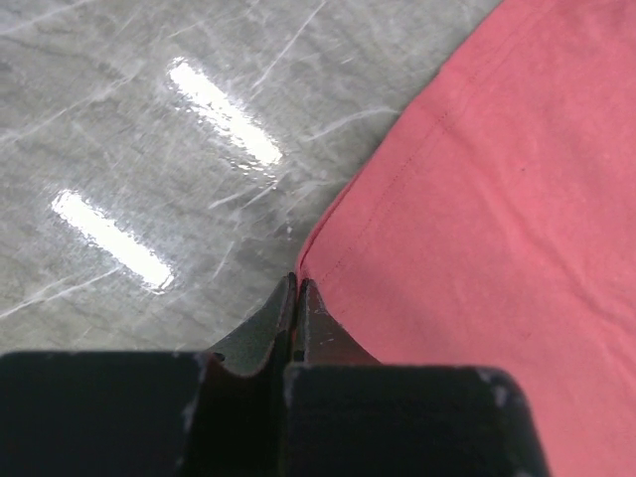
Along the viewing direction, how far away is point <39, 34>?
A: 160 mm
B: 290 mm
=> A: 160 mm
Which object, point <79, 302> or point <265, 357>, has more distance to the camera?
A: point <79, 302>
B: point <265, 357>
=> A: point <79, 302>
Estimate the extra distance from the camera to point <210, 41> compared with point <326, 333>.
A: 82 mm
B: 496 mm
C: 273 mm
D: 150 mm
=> A: 82 mm
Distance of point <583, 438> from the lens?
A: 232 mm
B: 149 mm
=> A: 232 mm
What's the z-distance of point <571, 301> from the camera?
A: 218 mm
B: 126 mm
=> A: 218 mm
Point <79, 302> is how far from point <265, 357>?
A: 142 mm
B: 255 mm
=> A: 142 mm
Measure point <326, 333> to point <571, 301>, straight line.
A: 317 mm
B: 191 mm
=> B: 191 mm
